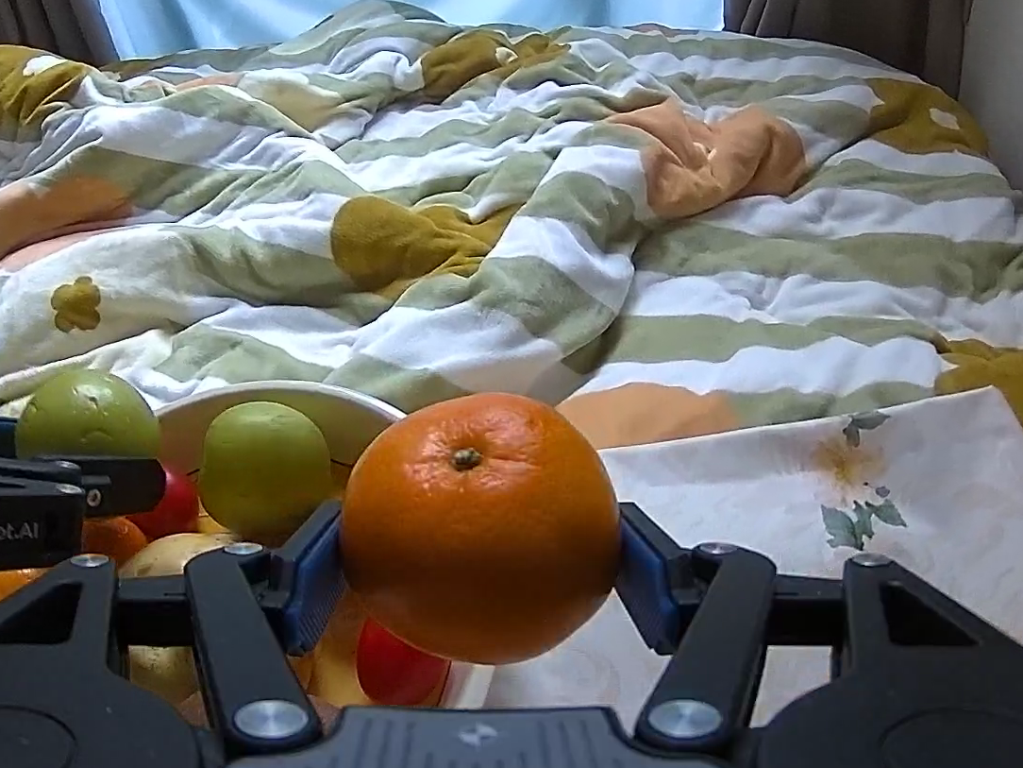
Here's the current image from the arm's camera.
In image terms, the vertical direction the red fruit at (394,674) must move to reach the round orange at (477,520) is up.
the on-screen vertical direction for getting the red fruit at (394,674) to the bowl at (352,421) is up
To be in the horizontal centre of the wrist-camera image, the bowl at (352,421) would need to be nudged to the right.
